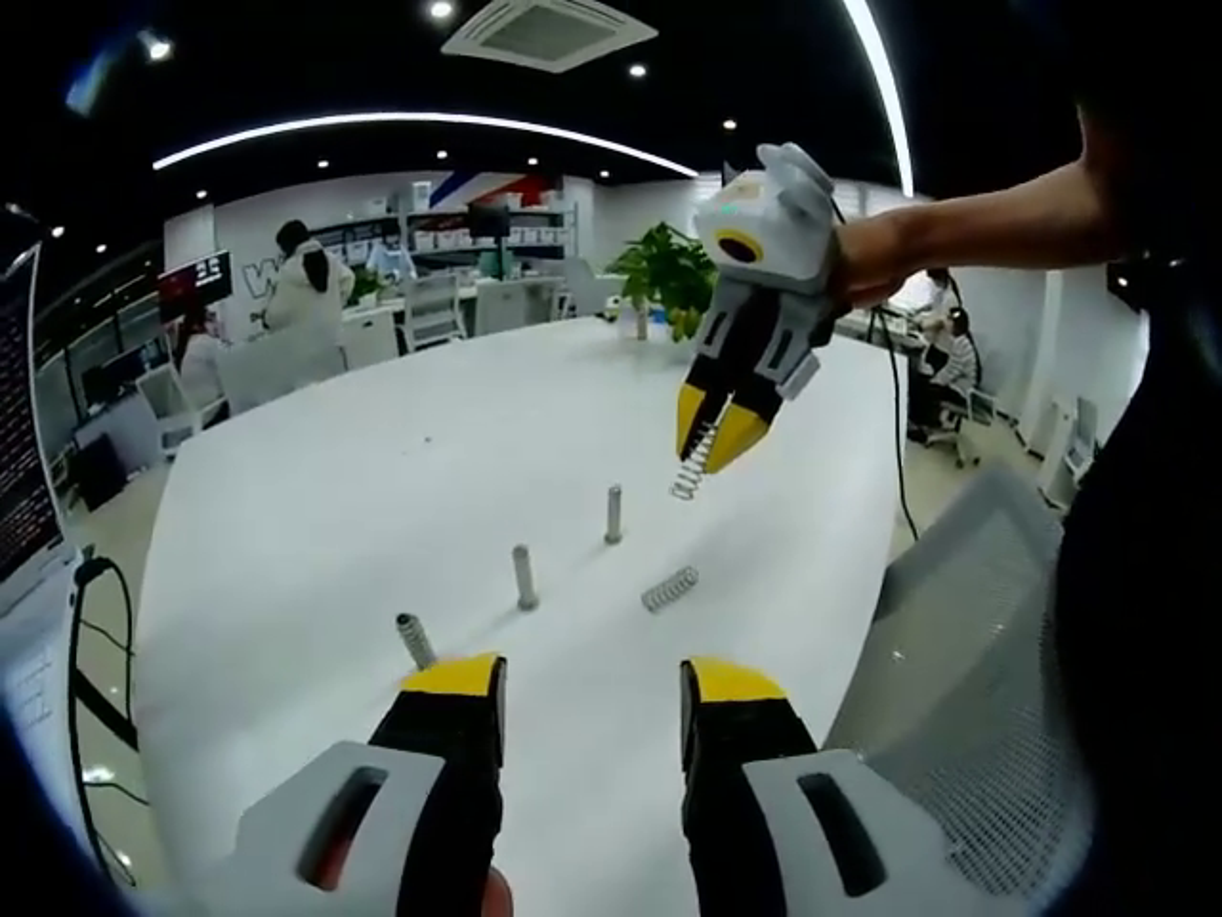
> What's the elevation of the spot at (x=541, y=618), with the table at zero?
0 millimetres
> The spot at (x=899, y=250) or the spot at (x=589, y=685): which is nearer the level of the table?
The spot at (x=589, y=685)
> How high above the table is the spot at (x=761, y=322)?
212 millimetres
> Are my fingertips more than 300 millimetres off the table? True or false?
False
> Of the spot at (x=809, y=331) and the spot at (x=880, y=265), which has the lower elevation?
The spot at (x=809, y=331)
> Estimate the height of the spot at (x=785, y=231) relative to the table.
270 millimetres
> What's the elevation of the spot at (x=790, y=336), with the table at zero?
210 millimetres
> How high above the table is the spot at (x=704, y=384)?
169 millimetres
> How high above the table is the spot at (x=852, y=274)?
256 millimetres
